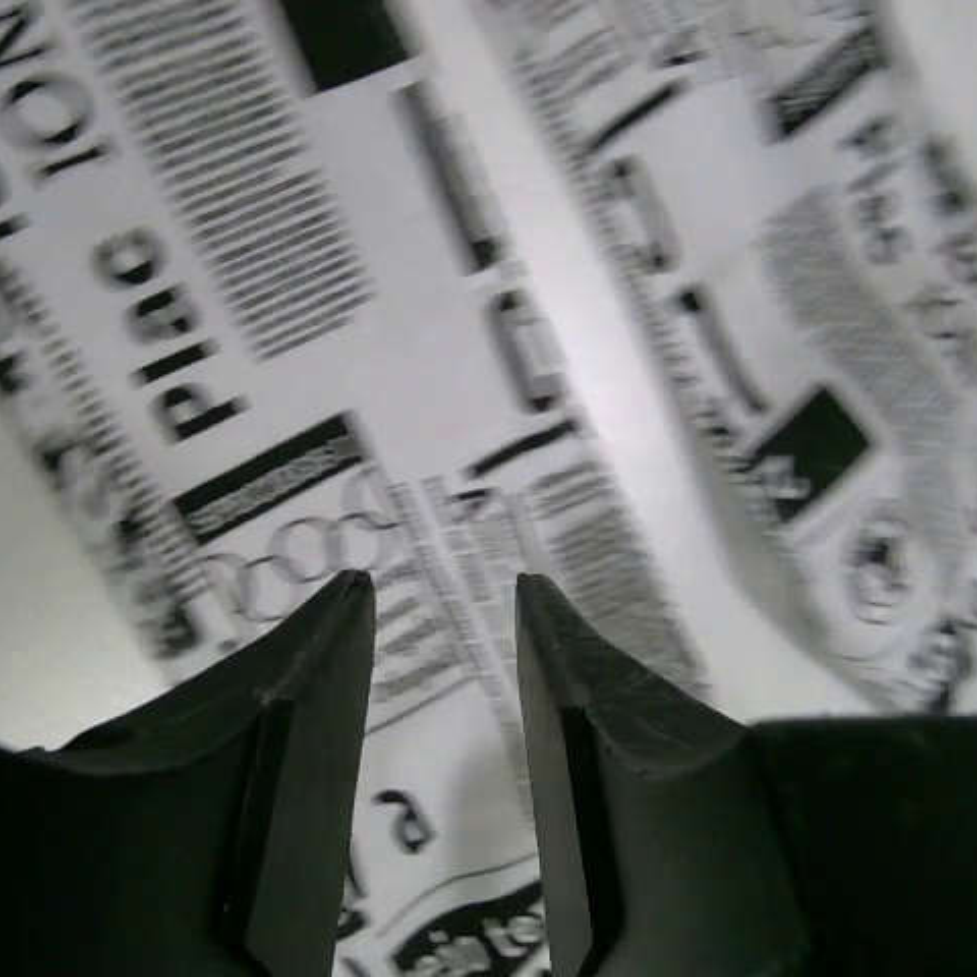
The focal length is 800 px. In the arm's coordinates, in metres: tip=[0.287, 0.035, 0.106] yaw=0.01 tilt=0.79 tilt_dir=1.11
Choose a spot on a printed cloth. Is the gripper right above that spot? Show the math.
Printed cloth: pixel (428, 304)
Going straight down, the gripper lands at: (325, 502)
Error right in the picture ≈ 0.032 m
Error up in the picture ≈ 0.056 m
Picture right, in the arm's axes = (cos(yaw), sin(yaw)) = (cos(0.01), sin(0.01)) = (1.000, 0.010)
Picture up, in the arm's axes = (-sin(yaw), cos(yaw)) = (-0.010, 1.000)
Move = error right × picture right + error up × picture up = 0.032 × (1.000, 0.010) + 0.056 × (-0.010, 1.000) = (0.031, 0.056) m
Target = tip + move = (0.287, 0.035) + (0.031, 0.056) = (0.318, 0.091) m
Distance to move = √(0.031² + 0.056²) = 0.064 m
Lined up (within 0.02 m)? 0.064 ≥ 0.02, so no
